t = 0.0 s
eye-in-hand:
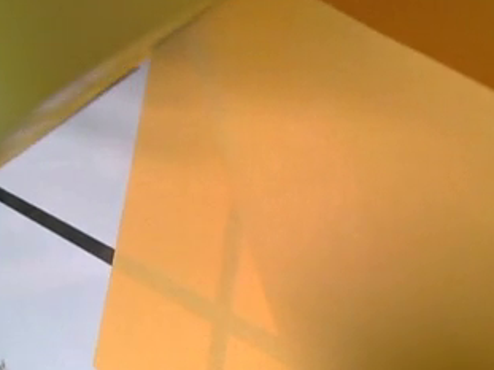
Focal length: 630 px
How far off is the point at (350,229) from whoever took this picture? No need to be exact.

94 millimeters

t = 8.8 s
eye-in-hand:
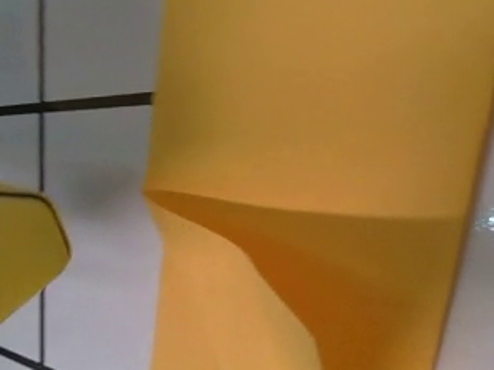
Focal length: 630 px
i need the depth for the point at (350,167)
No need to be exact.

145 millimeters

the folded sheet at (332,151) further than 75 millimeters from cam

Yes

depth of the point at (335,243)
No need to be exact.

147 millimeters

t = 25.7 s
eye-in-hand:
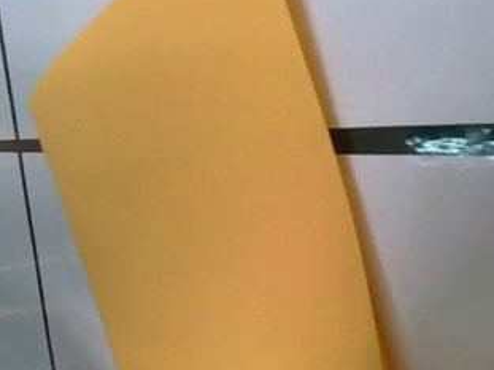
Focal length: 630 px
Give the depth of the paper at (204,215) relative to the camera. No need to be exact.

126 millimeters

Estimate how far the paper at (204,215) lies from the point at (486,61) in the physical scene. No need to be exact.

66 millimeters

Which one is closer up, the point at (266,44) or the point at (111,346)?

The point at (266,44)

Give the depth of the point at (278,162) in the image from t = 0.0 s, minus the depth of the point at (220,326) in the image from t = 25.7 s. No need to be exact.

-24 millimeters

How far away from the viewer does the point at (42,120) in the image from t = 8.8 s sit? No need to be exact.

246 millimeters

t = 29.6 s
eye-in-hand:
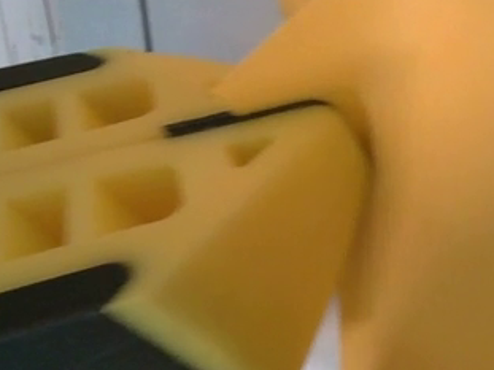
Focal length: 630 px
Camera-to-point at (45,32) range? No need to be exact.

254 millimeters

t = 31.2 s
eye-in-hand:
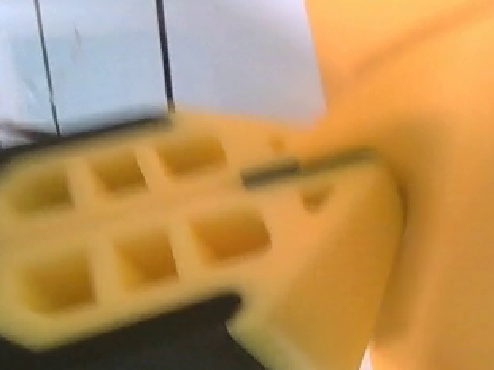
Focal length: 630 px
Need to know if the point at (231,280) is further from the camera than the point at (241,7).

No

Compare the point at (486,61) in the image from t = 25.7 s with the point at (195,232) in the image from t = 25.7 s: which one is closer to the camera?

The point at (486,61) in the image from t = 25.7 s

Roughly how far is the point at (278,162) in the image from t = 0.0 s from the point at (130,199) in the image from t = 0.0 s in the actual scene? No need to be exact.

42 millimeters

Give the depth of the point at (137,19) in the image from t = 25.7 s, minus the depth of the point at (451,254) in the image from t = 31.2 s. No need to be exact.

37 millimeters

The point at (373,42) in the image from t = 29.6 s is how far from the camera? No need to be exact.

80 millimeters

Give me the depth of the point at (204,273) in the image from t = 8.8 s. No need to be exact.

181 millimeters

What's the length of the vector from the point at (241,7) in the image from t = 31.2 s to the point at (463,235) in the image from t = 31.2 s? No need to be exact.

71 millimeters

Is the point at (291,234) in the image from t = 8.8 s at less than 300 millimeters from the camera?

Yes

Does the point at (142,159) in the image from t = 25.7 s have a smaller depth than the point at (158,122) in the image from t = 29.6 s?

No

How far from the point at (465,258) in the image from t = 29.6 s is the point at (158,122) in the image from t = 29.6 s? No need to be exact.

43 millimeters

